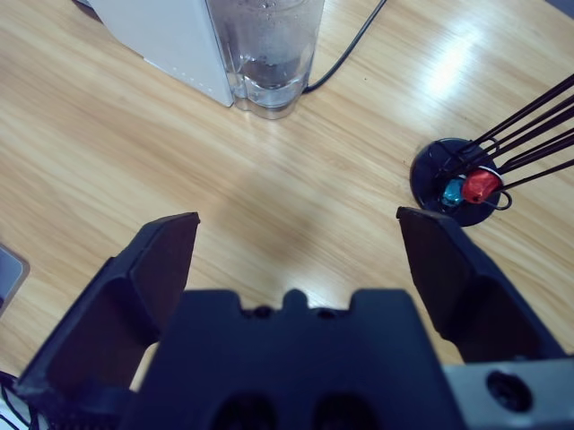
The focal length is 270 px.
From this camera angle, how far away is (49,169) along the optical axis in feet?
0.984

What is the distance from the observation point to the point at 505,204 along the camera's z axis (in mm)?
330

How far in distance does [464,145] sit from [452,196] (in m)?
0.082

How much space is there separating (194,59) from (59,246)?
9.74 inches

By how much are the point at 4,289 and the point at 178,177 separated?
0.217m

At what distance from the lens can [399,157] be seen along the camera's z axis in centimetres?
33.0

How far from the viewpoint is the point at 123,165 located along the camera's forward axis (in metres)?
0.306

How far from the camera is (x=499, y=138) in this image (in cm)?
34.2

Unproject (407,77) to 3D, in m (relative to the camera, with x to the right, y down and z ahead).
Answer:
(0.148, -0.196, 0.346)

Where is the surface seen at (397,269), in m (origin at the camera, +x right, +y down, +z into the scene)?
(0.120, 0.048, 0.309)

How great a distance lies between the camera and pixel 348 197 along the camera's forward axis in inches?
12.55

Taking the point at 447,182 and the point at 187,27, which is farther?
the point at 447,182

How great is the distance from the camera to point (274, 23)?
0.194 metres

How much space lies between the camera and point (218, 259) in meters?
0.298

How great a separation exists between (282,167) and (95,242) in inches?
8.81

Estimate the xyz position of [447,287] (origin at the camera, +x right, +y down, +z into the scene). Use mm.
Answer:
(50, 20, 88)

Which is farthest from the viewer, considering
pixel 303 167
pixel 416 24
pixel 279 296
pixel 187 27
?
pixel 416 24

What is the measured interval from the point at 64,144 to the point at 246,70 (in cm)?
23.5

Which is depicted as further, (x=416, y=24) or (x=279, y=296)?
(x=416, y=24)

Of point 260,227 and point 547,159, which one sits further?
point 547,159

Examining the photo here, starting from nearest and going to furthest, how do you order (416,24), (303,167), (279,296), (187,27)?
(187,27)
(279,296)
(303,167)
(416,24)

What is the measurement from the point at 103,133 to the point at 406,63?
1.275ft

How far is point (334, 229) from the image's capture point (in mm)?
311
